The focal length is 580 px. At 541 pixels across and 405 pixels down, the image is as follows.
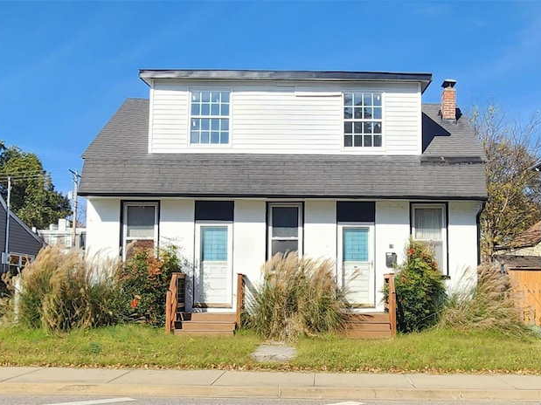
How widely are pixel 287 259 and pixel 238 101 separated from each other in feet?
16.5

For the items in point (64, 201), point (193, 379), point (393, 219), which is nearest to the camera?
point (193, 379)

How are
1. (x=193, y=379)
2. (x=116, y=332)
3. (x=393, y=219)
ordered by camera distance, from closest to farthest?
1. (x=193, y=379)
2. (x=116, y=332)
3. (x=393, y=219)

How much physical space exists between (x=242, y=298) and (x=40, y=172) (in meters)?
38.3

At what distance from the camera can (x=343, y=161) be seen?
14.7 meters

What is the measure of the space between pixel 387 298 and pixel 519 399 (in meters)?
5.47

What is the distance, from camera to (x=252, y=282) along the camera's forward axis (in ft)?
45.9

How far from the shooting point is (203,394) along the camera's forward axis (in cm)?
833

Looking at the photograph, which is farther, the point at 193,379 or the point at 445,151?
the point at 445,151

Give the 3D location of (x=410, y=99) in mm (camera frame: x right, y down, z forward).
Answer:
(3726, -2760, 15456)

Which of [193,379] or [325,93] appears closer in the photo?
[193,379]

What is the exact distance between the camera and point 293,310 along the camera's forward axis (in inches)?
481

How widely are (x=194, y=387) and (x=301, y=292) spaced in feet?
14.0

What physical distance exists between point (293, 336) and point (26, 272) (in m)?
5.78

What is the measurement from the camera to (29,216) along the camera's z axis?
1813 inches

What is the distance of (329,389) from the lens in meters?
8.32

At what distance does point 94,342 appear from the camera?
1126 cm

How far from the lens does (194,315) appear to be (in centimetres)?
1333

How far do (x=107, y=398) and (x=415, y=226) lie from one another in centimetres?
888

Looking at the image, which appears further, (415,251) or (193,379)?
(415,251)

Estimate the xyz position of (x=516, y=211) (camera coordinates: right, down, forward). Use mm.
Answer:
(11480, 429, 27118)

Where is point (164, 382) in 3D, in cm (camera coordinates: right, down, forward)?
(-158, 270, 869)

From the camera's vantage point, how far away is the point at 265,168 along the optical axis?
14562 mm
